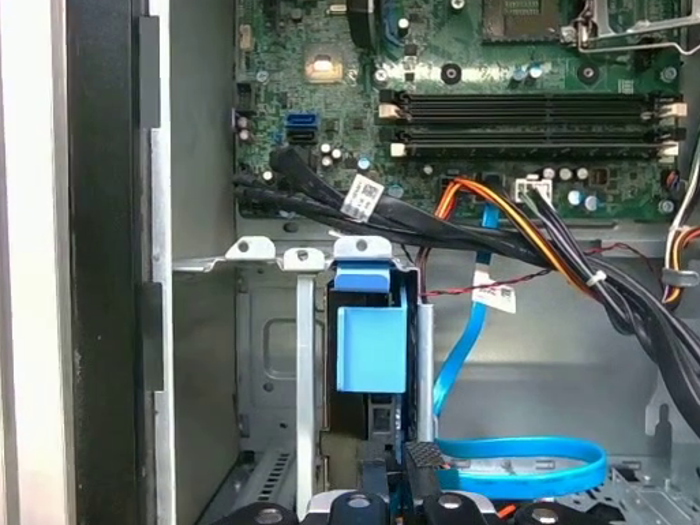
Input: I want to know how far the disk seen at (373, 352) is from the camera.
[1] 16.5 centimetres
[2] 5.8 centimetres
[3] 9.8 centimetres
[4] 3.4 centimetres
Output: 1
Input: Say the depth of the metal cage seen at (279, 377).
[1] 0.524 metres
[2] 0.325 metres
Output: 2
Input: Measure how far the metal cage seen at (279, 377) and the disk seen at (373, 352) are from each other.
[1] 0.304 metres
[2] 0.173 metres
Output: 2
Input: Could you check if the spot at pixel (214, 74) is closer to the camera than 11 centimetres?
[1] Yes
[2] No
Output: 2
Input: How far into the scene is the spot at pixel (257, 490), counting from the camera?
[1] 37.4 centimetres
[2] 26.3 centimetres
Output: 2
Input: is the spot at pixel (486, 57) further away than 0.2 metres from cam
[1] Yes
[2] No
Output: 1
